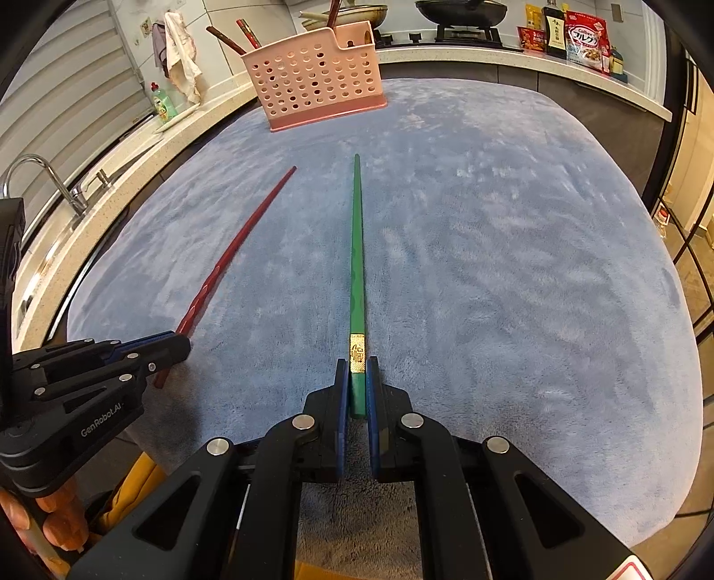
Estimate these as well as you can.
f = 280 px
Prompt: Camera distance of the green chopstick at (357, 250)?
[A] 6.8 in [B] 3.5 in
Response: A

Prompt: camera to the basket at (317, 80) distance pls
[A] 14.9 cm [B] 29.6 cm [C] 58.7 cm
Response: B

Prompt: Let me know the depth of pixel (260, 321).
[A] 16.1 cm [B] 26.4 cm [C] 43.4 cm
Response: A

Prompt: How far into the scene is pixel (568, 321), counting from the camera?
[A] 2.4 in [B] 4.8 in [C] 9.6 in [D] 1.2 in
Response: B

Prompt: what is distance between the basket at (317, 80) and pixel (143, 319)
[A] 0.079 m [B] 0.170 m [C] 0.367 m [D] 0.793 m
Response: C

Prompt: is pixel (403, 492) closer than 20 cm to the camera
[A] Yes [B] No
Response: A

